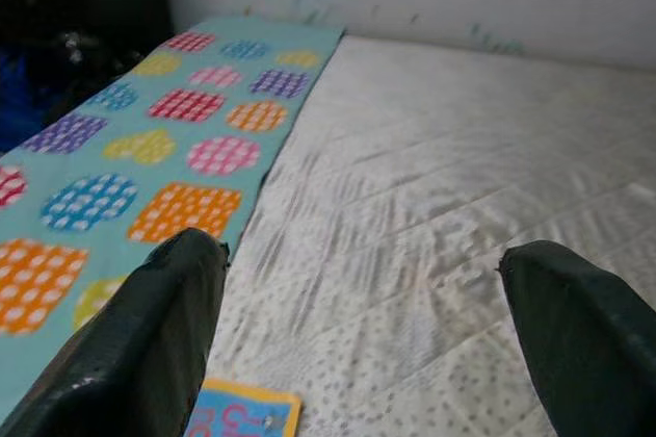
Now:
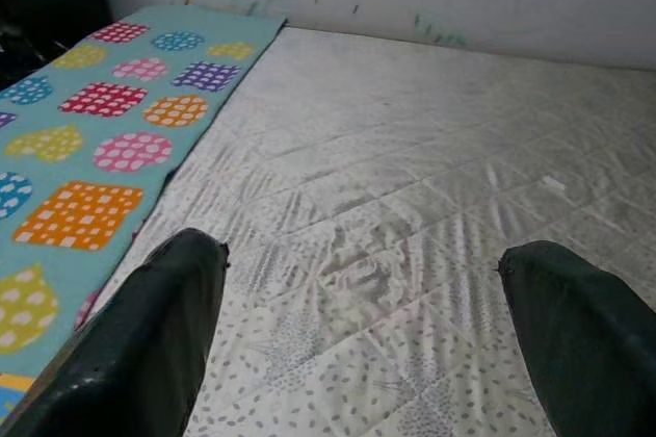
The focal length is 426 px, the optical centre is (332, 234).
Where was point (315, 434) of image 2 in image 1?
[455, 433]
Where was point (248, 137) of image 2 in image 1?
[331, 142]
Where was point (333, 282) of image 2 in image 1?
[442, 284]
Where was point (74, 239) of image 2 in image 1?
hidden
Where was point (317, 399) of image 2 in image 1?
[450, 398]
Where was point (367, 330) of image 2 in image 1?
[485, 332]
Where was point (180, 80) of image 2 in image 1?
[255, 86]
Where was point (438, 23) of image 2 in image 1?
[497, 32]
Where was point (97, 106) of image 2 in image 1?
[181, 112]
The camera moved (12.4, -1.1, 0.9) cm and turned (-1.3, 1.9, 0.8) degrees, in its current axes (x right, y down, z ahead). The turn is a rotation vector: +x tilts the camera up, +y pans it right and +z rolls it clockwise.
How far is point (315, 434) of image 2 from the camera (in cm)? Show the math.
Match in image 1: (455, 433)
Lens distortion: small
With the camera's turn undone = (455, 433) rotated by (1.3, -1.9, -0.8) degrees = (441, 418)
Disparity in x = 441 - 315 = 126 px
Pixels from centre = 441 - 332 = 109 px
Depth = (focal length × move right - pixels from centre × move ahead) / disparity = (426 × 12.4 - 109 × 0.9) / 126 = (5282.4 - 98.1) / 126 = 5184.3 / 126 = 41.1 cm
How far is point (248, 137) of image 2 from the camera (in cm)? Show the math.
Match in image 1: (331, 142)
Lens distortion: small
With the camera's turn undone = (331, 142) rotated by (1.3, -1.9, -0.8) degrees = (315, 132)
Disparity in x = 315 - 248 = 67 px
Pixels from centre = 315 - 332 = -17 px
Depth = (focal length × move right - pixels from centre × move ahead) / disparity = (426 × 12.4 - (-17) × 0.9) / 67 = (5282.4 - (-15.3)) / 67 = 5297.7 / 67 = 79.1 cm
